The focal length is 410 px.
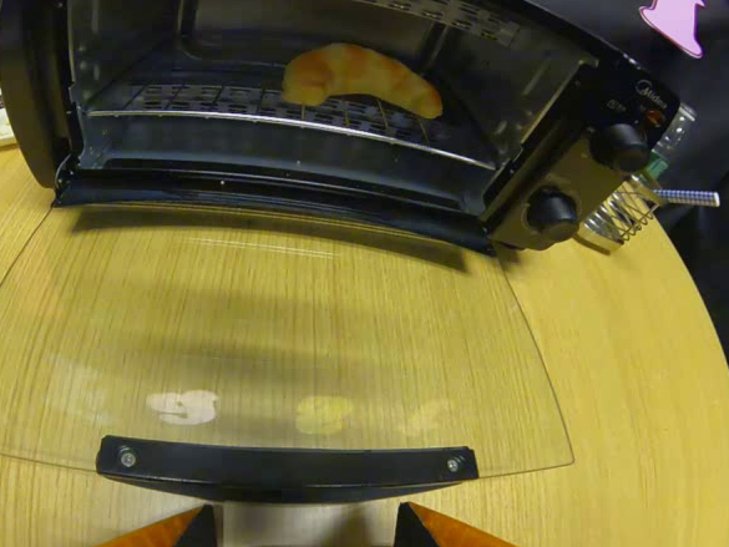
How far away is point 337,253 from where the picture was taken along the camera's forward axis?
0.25m

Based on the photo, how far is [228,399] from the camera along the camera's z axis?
165 mm

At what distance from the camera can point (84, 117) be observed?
0.556 ft

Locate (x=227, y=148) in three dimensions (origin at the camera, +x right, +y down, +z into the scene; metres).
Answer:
(-0.078, -0.088, 0.219)

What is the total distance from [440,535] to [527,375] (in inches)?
5.93

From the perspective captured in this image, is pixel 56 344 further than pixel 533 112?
No

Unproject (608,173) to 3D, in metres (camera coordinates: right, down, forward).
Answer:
(0.155, -0.079, 0.213)

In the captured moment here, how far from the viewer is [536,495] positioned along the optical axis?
17.8 cm

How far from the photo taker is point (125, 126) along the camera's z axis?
190 millimetres

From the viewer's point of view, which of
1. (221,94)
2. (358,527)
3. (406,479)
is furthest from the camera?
(221,94)

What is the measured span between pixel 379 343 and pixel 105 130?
8.43 inches

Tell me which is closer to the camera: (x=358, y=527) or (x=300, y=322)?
(x=358, y=527)

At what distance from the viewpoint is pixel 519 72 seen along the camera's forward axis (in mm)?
227

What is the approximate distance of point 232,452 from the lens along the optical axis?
11.1cm

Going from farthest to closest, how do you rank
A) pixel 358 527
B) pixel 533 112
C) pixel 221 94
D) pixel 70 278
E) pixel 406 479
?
pixel 221 94, pixel 533 112, pixel 70 278, pixel 358 527, pixel 406 479

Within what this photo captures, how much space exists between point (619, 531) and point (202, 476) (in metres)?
0.27

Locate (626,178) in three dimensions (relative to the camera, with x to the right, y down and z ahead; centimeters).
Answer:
(17.1, -7.9, 21.4)

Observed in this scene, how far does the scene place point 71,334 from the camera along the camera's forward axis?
157 mm

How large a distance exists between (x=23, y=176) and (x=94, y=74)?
11.6 cm

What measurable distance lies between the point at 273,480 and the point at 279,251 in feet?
0.51

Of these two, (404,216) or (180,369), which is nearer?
(180,369)

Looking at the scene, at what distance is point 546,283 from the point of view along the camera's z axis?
30.1 centimetres

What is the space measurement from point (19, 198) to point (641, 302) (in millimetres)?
556
